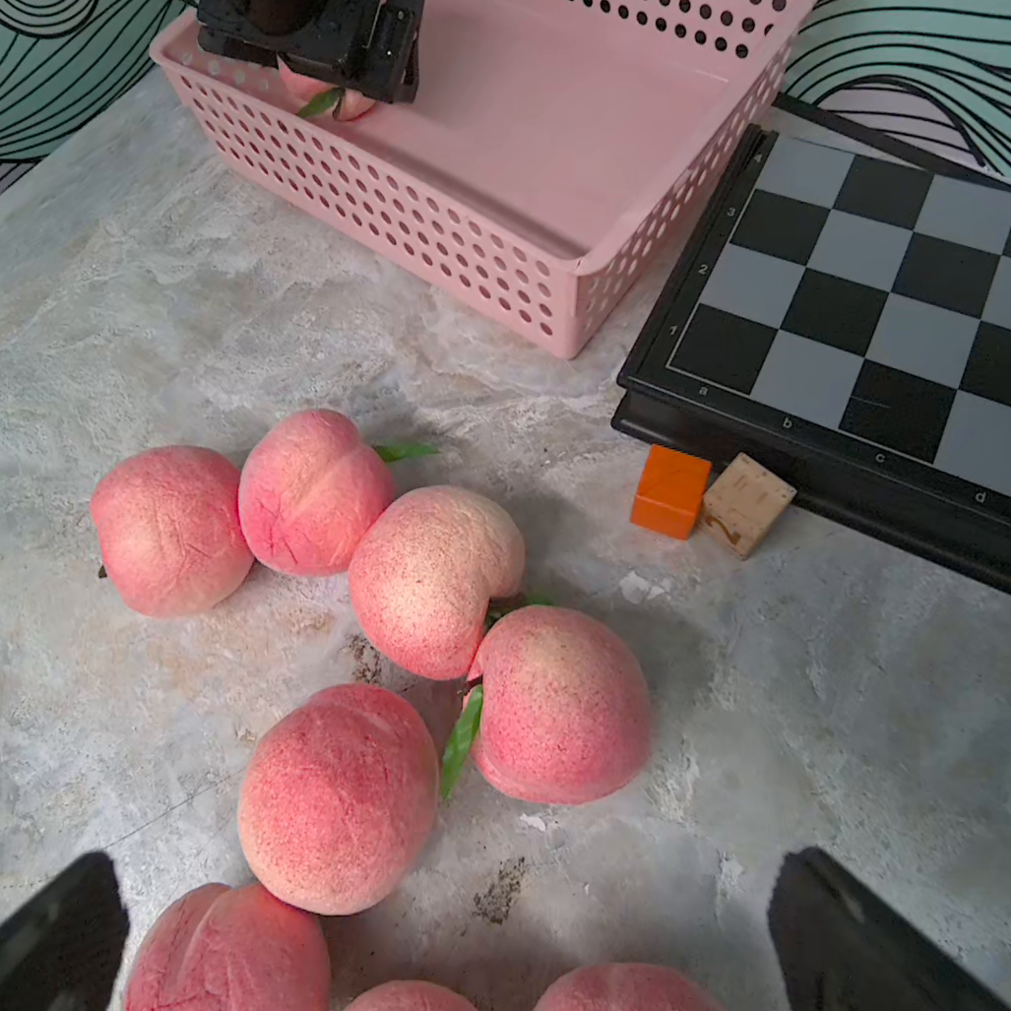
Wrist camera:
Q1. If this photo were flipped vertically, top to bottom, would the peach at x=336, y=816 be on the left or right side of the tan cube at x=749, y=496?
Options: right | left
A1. left

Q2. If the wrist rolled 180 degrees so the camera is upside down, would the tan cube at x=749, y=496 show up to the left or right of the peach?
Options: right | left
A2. left

